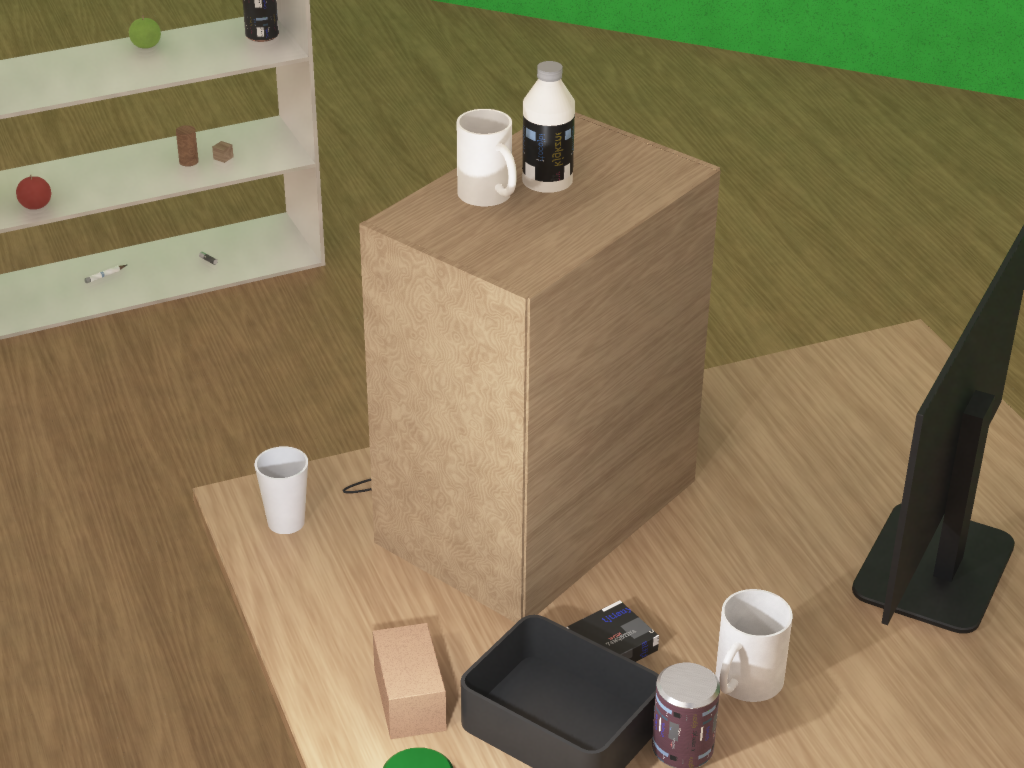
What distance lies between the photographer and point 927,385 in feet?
9.350

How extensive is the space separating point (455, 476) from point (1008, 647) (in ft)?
2.421

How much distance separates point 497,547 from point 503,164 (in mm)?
484

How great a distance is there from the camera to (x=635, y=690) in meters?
2.283

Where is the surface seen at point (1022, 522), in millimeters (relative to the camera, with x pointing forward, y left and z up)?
(2591, -705, -191)

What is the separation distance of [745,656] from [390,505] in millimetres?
519

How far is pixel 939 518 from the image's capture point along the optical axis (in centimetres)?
240.3

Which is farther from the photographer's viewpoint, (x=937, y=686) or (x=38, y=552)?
(x=38, y=552)

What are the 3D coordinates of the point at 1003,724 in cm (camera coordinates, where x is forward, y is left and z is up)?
(228.2, -59.8, -41.4)

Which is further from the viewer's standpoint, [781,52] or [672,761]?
[781,52]

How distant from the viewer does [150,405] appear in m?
3.947

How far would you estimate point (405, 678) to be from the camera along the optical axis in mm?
2243

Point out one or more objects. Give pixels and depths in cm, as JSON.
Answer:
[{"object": "cup", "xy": [283, 487], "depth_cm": 249.9}, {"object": "bottle", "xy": [548, 132], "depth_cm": 226.5}]

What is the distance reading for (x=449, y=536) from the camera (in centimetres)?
242.7

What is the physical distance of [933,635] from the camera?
2.408m

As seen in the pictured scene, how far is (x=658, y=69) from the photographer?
523.2 cm

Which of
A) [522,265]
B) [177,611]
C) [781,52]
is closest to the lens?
[522,265]

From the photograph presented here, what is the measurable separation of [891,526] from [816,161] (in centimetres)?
239.0
